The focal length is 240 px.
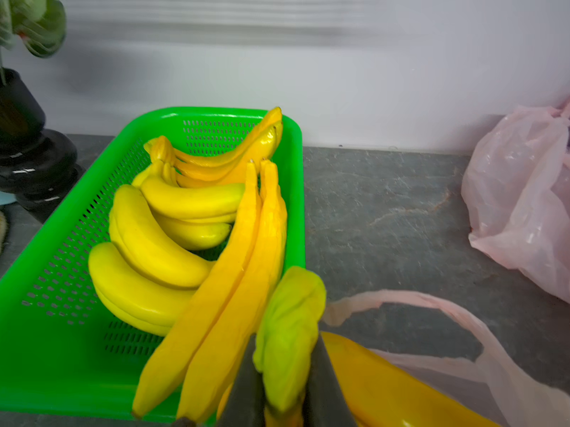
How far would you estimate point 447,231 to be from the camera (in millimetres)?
383

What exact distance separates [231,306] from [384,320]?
200 millimetres

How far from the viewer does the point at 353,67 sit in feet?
1.408

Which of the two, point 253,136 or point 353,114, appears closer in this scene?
point 253,136

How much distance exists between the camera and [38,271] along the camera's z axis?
0.220 meters

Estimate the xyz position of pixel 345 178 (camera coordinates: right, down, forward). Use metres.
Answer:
(0.111, -0.061, 0.449)

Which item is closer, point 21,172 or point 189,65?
point 21,172

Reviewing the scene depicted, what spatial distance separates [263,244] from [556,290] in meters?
0.351

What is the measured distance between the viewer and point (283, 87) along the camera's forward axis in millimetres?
456

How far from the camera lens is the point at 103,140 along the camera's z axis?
0.495 metres

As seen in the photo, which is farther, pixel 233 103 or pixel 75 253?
pixel 233 103

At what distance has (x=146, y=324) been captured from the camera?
0.223 meters

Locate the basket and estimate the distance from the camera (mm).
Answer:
(23, 351), 193 mm

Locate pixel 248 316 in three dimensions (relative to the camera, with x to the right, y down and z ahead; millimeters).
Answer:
(-28, 75, 185)

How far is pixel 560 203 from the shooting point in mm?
312

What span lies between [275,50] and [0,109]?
375 mm

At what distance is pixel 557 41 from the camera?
1.301 feet

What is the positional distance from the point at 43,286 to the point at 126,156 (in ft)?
0.599
